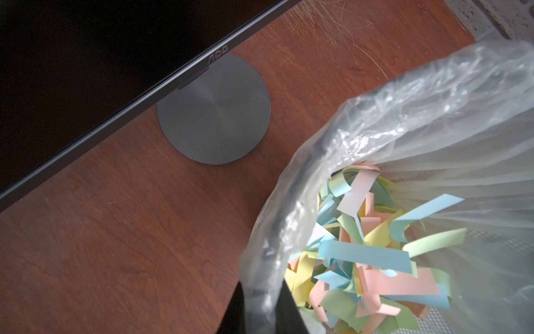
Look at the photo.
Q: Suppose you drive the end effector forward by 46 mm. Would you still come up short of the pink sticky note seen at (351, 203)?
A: Yes
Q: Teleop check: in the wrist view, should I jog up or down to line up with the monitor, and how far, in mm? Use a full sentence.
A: According to the wrist camera, the monitor sits relative to the claw's center line at 93 mm up.
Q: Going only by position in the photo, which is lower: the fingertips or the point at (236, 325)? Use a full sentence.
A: In the photo, the point at (236, 325) appears lower than the fingertips.
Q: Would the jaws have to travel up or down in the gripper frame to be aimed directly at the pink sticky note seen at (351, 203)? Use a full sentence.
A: For pointing at the pink sticky note seen at (351, 203), the required vertical shift in gripper coordinates is down.
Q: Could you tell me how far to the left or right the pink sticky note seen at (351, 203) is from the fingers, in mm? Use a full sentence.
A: In the left-right direction, the pink sticky note seen at (351, 203) is displaced from the claw by 94 mm right.
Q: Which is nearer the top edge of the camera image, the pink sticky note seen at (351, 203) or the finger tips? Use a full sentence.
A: The pink sticky note seen at (351, 203) is nearer the top of the camera image than the finger tips.
